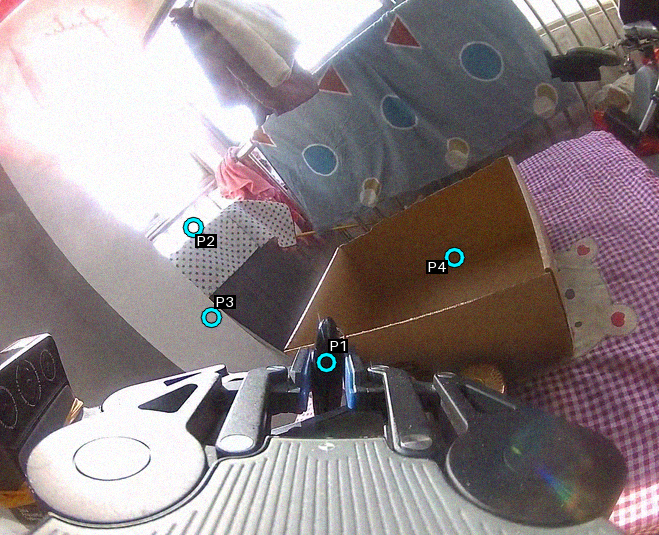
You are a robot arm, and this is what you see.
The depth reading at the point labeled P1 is 12.8 cm.
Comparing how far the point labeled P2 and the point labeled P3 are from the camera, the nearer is the point labeled P3.
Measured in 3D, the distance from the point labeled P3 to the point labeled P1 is 98.0 cm.
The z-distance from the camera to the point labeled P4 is 40.9 cm.
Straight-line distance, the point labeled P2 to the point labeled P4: 166.1 cm.
